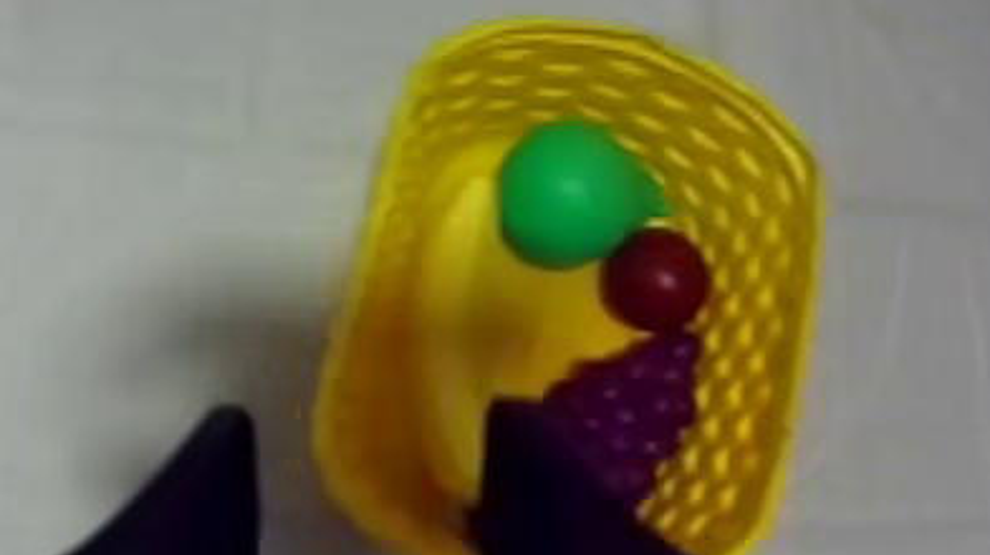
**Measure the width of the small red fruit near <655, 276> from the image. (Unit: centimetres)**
My estimate is 4.7 cm.

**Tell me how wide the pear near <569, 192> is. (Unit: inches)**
2.6 in or so.

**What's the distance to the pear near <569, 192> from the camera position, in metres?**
Close to 0.406 m.

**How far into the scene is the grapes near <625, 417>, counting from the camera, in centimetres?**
The grapes near <625, 417> sits about 40.4 cm away.

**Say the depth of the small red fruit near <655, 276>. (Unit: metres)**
About 0.413 m from the camera.

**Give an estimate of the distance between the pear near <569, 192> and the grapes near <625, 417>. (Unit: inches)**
They're about 3.9 in apart.

